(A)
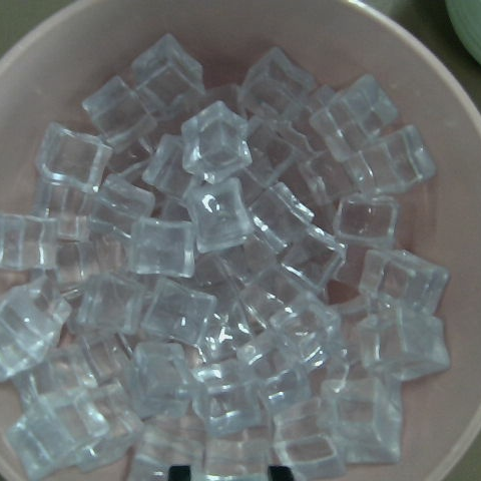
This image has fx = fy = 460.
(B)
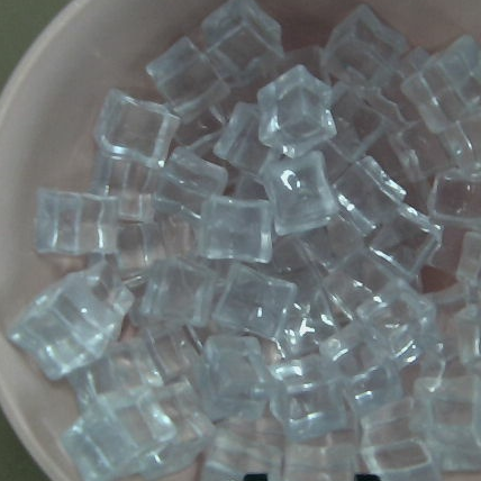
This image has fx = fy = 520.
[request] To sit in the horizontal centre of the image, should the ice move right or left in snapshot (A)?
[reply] right
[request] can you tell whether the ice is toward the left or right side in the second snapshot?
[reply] left
